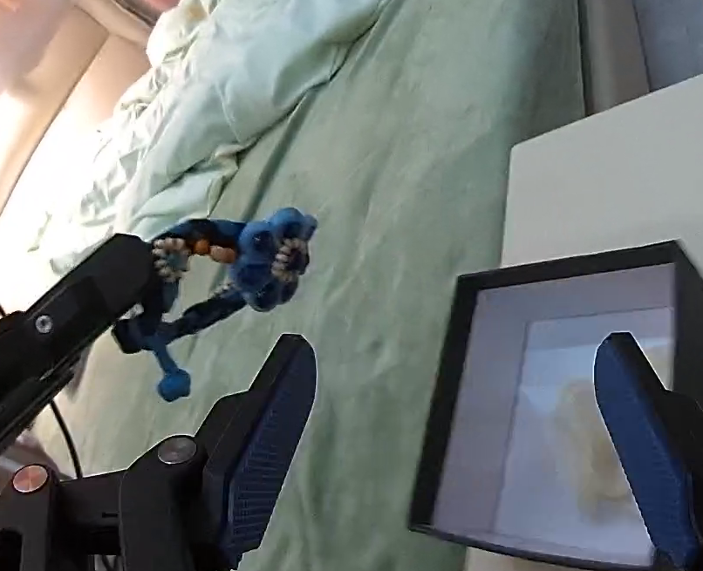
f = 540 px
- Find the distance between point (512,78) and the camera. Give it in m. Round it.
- 0.39 m or so.
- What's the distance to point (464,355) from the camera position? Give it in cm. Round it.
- Close to 24 cm.
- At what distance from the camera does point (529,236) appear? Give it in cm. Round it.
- Point (529,236) sits about 30 cm away.
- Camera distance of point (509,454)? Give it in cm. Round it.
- The camera is 21 cm from point (509,454).
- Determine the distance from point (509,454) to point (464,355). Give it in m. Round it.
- They're about 0.05 m apart.
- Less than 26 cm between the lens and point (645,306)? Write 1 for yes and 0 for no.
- 1
